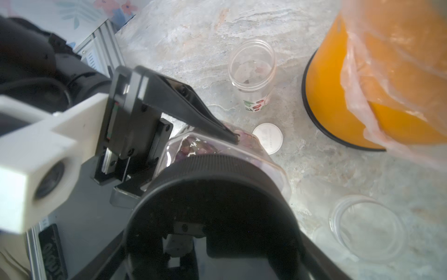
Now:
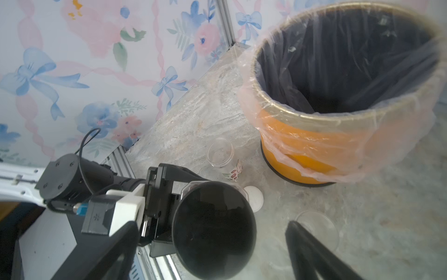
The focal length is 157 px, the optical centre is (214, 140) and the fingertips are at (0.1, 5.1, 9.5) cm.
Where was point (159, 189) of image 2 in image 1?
[132, 115]
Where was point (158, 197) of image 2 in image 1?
[128, 127]
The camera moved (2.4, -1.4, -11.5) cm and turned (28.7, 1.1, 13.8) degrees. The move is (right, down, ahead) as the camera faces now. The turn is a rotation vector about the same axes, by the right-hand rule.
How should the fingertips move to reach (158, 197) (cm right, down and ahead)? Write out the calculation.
In image 1: (128, 127)
Lens distortion: small, but non-square pixels can throw off triangulation
Depth by eye ≈ 22.7 cm
Right of the camera ≈ -8.1 cm
Down from the camera ≈ 7.7 cm
From the fingertips = (right, down, depth) - fingertips = (-8.1, 7.7, 22.7) - (0.1, 5.1, 9.5) = (-8.2, 2.6, 13.2) cm
Would closing now pinch that exact spot? no
